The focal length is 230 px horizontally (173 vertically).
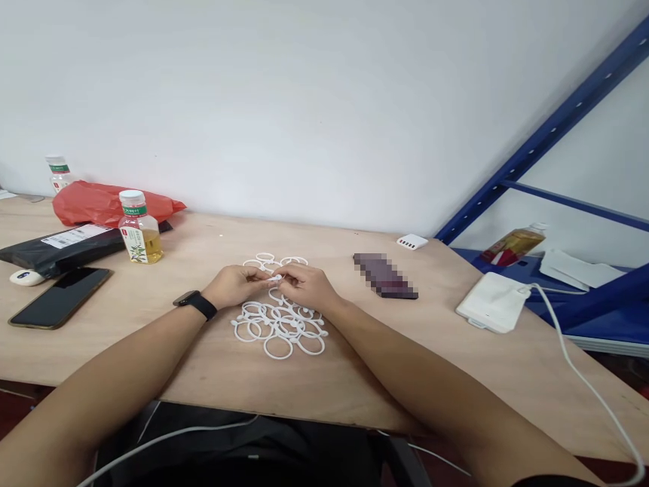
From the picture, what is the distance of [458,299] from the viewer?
0.62 m

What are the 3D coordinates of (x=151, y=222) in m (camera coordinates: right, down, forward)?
(-0.328, -0.054, 0.376)

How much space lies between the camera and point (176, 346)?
0.842ft

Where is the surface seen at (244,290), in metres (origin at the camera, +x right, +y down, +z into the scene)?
(-0.124, 0.100, 0.356)

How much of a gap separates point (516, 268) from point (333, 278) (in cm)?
67.9

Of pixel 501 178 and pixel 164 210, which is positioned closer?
pixel 164 210

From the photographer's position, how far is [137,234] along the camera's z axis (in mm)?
356

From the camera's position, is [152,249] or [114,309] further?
[152,249]

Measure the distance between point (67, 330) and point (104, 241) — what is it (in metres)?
0.24

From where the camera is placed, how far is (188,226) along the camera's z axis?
58.4 centimetres

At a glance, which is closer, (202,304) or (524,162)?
(202,304)

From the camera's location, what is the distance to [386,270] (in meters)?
0.61

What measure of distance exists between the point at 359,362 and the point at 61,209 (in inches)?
29.45

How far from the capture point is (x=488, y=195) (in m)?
0.85

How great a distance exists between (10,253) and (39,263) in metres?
0.07

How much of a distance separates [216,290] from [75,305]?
0.791 feet

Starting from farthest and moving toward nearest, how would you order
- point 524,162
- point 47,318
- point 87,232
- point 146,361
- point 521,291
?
1. point 524,162
2. point 521,291
3. point 87,232
4. point 47,318
5. point 146,361

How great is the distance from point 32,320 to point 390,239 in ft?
2.85

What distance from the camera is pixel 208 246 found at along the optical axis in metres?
0.53

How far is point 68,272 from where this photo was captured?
1.042ft

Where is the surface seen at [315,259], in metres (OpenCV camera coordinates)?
(-0.025, 0.055, 0.634)

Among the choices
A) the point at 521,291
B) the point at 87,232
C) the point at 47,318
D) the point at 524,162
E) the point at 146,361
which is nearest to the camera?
the point at 146,361

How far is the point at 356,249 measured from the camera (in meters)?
0.72
